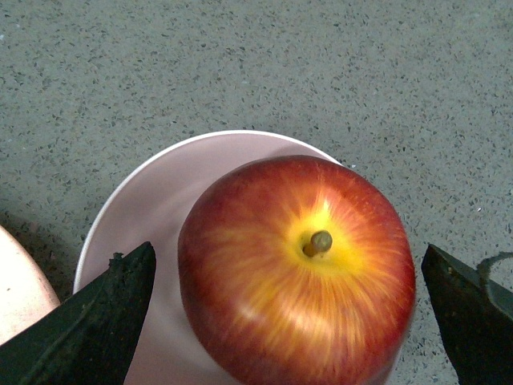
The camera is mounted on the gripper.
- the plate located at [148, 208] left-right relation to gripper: left
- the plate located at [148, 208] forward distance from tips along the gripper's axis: 0.03 m
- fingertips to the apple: 0.02 m
